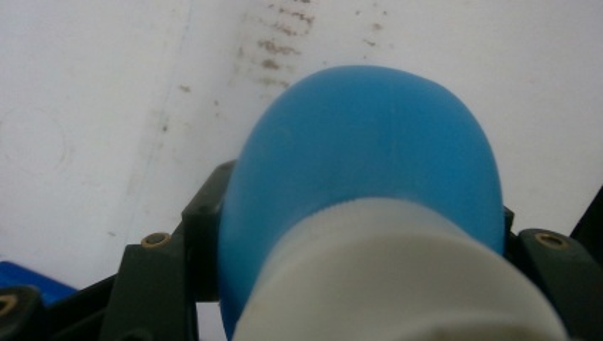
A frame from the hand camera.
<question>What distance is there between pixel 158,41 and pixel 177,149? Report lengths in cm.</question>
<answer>7.3 cm</answer>
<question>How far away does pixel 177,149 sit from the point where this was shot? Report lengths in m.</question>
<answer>0.219 m</answer>
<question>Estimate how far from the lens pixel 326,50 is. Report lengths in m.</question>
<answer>0.201 m</answer>
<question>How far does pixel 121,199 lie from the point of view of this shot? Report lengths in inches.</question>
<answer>9.0 in</answer>
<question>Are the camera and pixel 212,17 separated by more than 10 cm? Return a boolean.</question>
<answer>true</answer>
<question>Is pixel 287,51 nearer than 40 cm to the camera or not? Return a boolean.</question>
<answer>true</answer>
